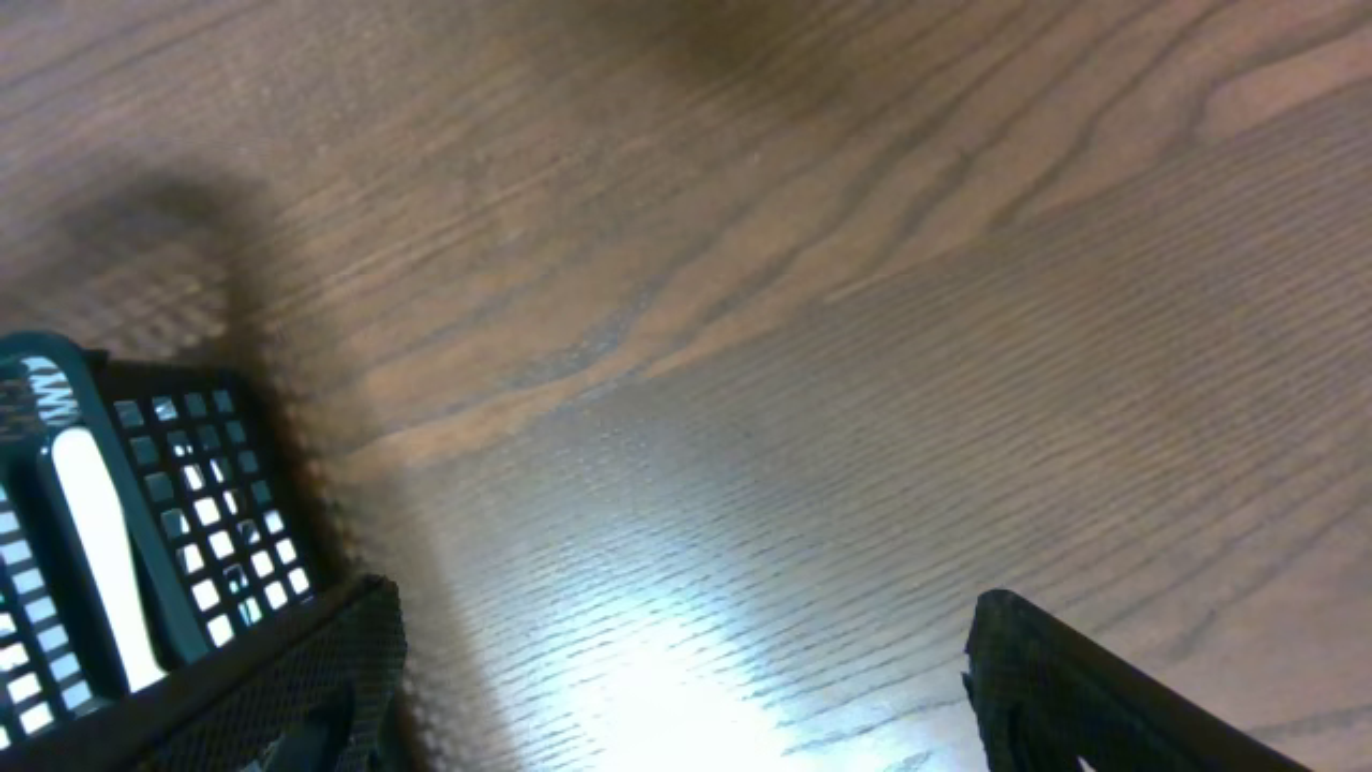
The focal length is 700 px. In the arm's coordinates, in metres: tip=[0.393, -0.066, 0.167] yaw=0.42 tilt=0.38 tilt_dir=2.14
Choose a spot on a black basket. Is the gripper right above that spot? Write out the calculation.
Black basket: pixel (174, 419)
Spot straight below the gripper: (709, 450)
Gap right in the image ≈ -0.177 m
Gap up in the image ≈ 0.016 m
Image right, in the arm's axes = (cos(yaw), sin(yaw)) = (cos(0.42), sin(0.42)) = (0.913, 0.408)
Image up, in the arm's axes = (-sin(yaw), cos(yaw)) = (-0.408, 0.913)
Move = gap right * image right + gap up * image up = -0.177 * (0.913, 0.408) + 0.016 * (-0.408, 0.913) = (-0.168, -0.058) m
Target = tip + move = (0.393, -0.066) + (-0.168, -0.058) = (0.225, -0.124) m
Length of the move = sqrt((-0.168)^2 + (-0.058)^2) = 0.178 m
Lined up (within 0.02 m)? 0.178 >= 0.02, so no
